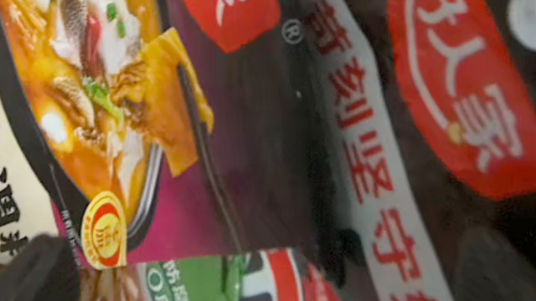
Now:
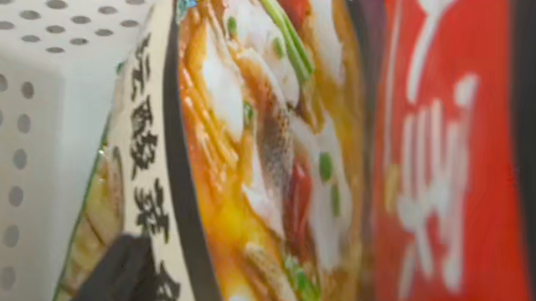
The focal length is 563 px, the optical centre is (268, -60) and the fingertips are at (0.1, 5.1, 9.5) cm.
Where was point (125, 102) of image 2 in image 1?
out of view
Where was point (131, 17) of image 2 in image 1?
out of view
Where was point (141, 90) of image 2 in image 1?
out of view
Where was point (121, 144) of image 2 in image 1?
out of view
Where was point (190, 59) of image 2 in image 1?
out of view
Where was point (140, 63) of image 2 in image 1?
out of view
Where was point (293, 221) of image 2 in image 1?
[87, 54]
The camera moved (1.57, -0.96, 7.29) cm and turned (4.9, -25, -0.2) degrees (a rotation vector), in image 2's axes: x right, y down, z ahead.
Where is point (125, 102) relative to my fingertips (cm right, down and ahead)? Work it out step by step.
In image 1: out of view, so can't triangulate
Estimated depth ≈ 17.5 cm
Right of the camera ≈ -4.5 cm
Down from the camera ≈ 4.7 cm
From the fingertips = (right, down, depth) − fingertips = (-4.5, 4.7, 17.5) − (0.1, 5.1, 9.5) = (-4.6, -0.4, 8.0) cm
Between the fingers? no
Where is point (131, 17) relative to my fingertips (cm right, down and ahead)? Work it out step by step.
In image 1: out of view, so can't triangulate
Estimated depth ≈ 25.7 cm
Right of the camera ≈ -6.3 cm
Down from the camera ≈ 3.3 cm
From the fingertips = (right, down, depth) − fingertips = (-6.3, 3.3, 25.7) − (0.1, 5.1, 9.5) = (-6.4, -1.8, 16.2) cm
Between the fingers? no
